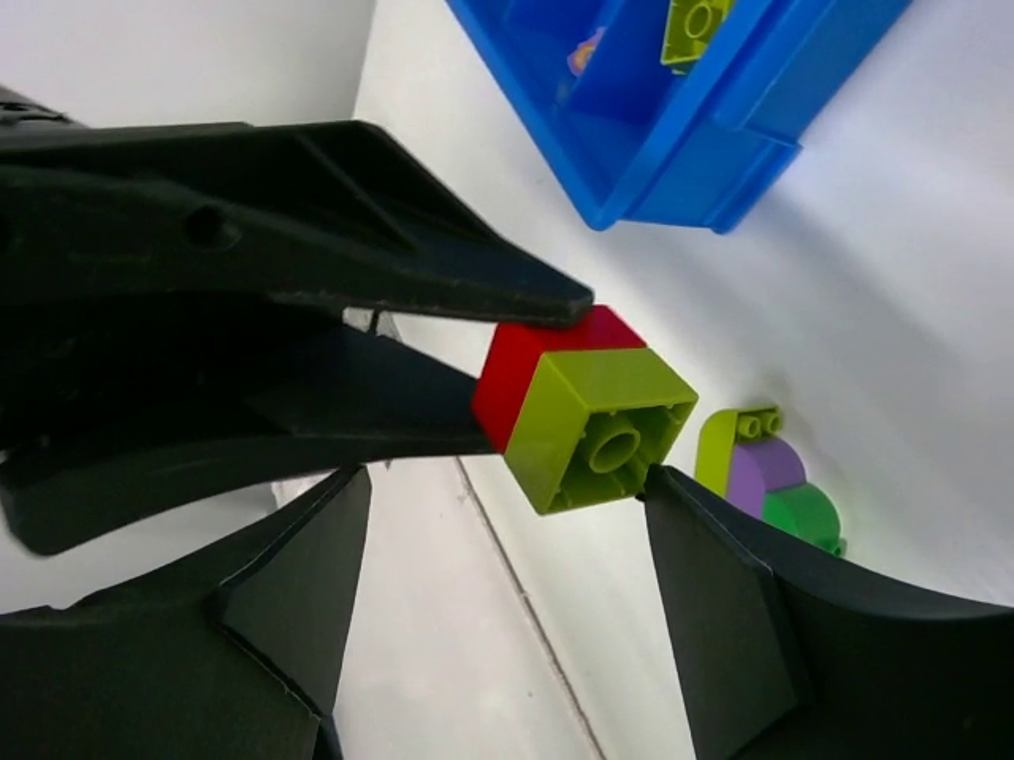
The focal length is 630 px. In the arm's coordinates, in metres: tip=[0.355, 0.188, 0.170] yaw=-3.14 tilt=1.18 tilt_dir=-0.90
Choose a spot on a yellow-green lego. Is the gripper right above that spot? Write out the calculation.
Yellow-green lego: pixel (604, 415)
Where the gripper would land: (886, 429)
Offset right in the image ≈ 0.022 m (measured parallel to the ground, though from here the point appears left of the landing spot)
Offset up in the image ≈ 0.016 m
Image right, in the arm's axes = (cos(yaw), sin(yaw)) = (cos(-3.14), sin(-3.14)) = (-1.000, -0.002)
Image up, in the arm's axes = (-sin(yaw), cos(yaw)) = (0.002, -1.000)
Move = offset right · image right + offset up · image up = 0.022 · (-1.000, -0.002) + 0.016 · (0.002, -1.000) = (-0.022, -0.016) m
Goal = tip + move = (0.355, 0.188) + (-0.022, -0.016) = (0.333, 0.172) m
Length of the move = √((-0.022)² + (-0.016)²) = 0.027 m
Lined up (within 0.02 m)? 0.027 ≥ 0.02, so no
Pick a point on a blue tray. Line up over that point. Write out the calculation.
Blue tray: pixel (772, 62)
Where the gripper would land: (886, 429)
Offset right in the image ≈ -0.005 m
Offset up in the image ≈ 0.130 m
Image right, in the arm's axes = (cos(yaw), sin(yaw)) = (cos(-3.14), sin(-3.14)) = (-1.000, -0.002)
Image up, in the arm's axes = (-sin(yaw), cos(yaw)) = (0.002, -1.000)
Move = offset right · image right + offset up · image up = -0.005 · (-1.000, -0.002) + 0.130 · (0.002, -1.000) = (0.005, -0.130) m
Goal = tip + move = (0.355, 0.188) + (0.005, -0.130) = (0.360, 0.058) m
Length of the move = √(0.005² + (-0.130)²) = 0.130 m
Lined up to begin with (within 0.02 m)? 0.130 ≥ 0.02, so no
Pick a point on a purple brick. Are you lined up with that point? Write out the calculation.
Purple brick: pixel (766, 466)
Where the gripper would land: (886, 429)
Offset right in the image ≈ -0.038 m
Offset up in the image ≈ -0.018 m
Image right, in the arm's axes = (cos(yaw), sin(yaw)) = (cos(-3.14), sin(-3.14)) = (-1.000, -0.002)
Image up, in the arm's axes = (-sin(yaw), cos(yaw)) = (0.002, -1.000)
Move = offset right · image right + offset up · image up = -0.038 · (-1.000, -0.002) + (-0.018) · (0.002, -1.000) = (0.038, 0.018) m
Goal = tip + move = (0.355, 0.188) + (0.038, 0.018) = (0.393, 0.206) m
Length of the move = √(0.038² + 0.018²) = 0.042 m
Lined up (within 0.02 m)? 0.042 ≥ 0.02, so no
